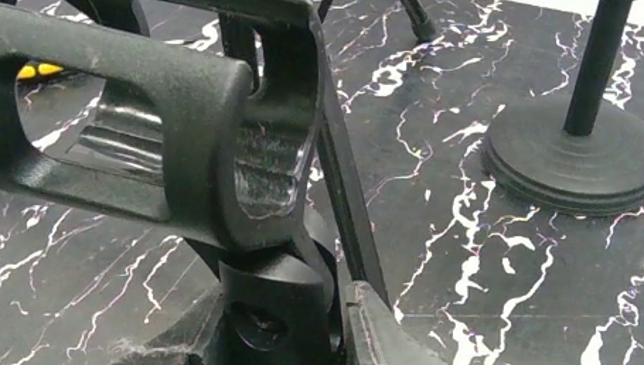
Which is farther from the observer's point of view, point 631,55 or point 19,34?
point 631,55

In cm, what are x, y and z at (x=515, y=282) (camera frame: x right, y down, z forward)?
(10.1, 5.2, 31.8)

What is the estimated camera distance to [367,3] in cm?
58.5

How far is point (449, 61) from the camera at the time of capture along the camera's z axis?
49.7 centimetres

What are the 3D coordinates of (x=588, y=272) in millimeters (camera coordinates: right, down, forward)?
(141, 48, 321)

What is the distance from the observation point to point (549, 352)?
0.284 m

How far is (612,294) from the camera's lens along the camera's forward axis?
1.014 feet

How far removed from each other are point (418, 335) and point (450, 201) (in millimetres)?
102

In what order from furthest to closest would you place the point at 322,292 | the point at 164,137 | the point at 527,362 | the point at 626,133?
the point at 626,133, the point at 527,362, the point at 322,292, the point at 164,137

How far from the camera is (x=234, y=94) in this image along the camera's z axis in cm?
7.6

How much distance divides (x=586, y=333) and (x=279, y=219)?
0.245m

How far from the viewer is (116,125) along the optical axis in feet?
0.314

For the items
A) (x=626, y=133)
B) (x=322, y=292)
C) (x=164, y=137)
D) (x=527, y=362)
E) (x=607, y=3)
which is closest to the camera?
(x=164, y=137)

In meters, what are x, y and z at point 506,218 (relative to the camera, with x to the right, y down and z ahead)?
(0.107, 0.021, 0.355)

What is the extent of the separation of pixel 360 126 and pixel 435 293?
155 mm

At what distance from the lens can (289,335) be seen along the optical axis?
10.9 centimetres

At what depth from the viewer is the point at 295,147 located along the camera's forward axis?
10.5 centimetres

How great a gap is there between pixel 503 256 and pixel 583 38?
27.3 centimetres

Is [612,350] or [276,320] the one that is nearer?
[276,320]

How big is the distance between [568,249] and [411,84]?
18.9cm

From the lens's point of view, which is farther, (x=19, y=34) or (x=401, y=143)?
(x=401, y=143)

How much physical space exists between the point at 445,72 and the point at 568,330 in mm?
248

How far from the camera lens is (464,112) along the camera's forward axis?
440 mm
